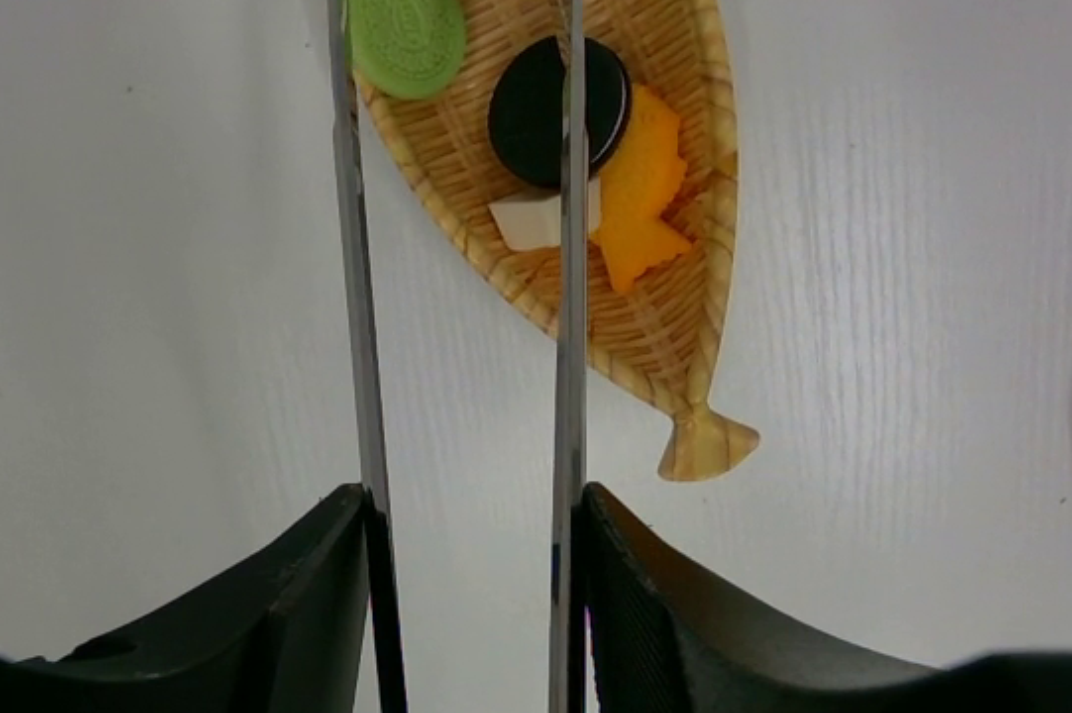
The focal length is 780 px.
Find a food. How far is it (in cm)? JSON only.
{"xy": [643, 175], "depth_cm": 24.0}
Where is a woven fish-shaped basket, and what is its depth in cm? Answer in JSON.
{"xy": [650, 6], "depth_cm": 23.4}
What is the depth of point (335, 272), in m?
0.28
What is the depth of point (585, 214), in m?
0.24
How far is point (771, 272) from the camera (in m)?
0.27
